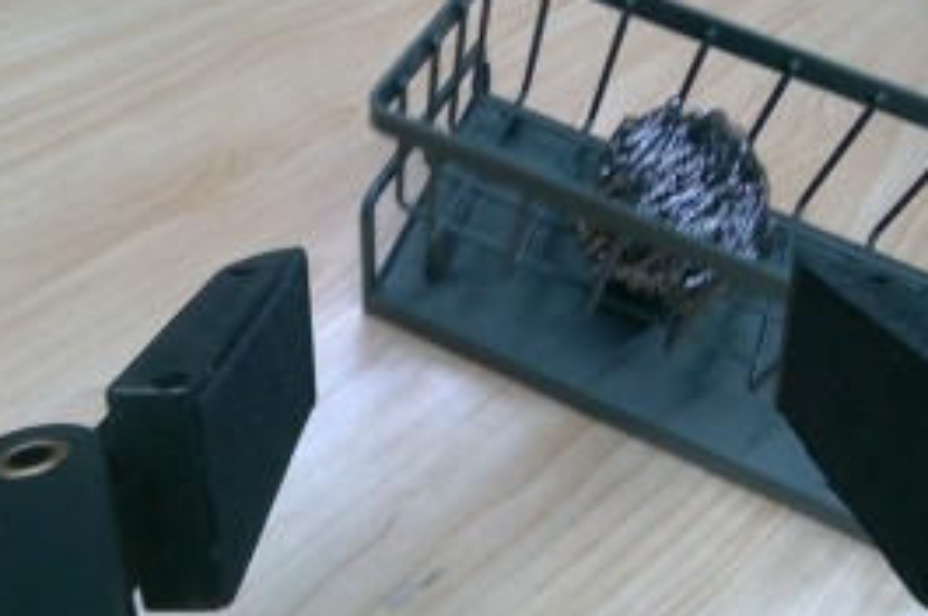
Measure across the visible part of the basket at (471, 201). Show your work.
True size ≈ 13.5 cm
Edges: (708, 467), (855, 70)
Apparent size = sqrt((855 - 708)^2 + (467 - 70)^2) = 423 px
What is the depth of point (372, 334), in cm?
27.6
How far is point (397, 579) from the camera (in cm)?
23.0
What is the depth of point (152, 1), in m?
0.363
